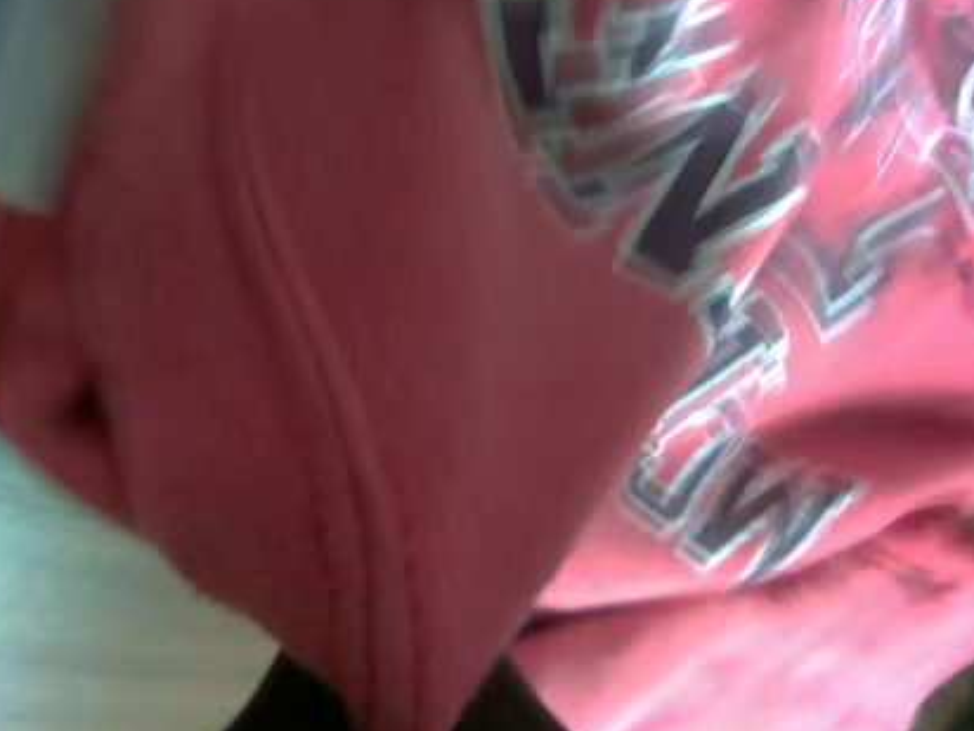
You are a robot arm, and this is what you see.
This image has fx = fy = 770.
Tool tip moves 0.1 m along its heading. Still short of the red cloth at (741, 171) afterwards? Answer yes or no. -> no
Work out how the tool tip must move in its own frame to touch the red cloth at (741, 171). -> 6.8 cm right, then 3.2 cm up, then 7.4 cm forward
